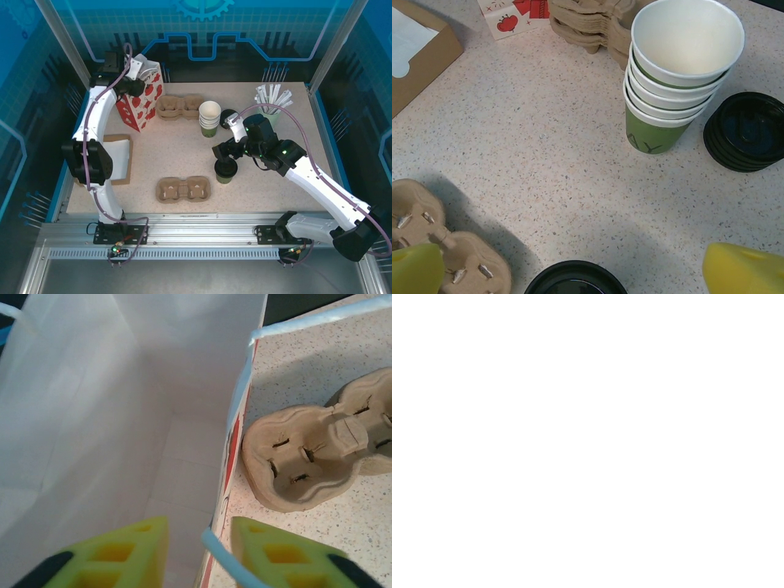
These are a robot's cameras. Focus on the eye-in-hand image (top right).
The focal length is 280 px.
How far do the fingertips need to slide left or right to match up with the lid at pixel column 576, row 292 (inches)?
0.2 in right.
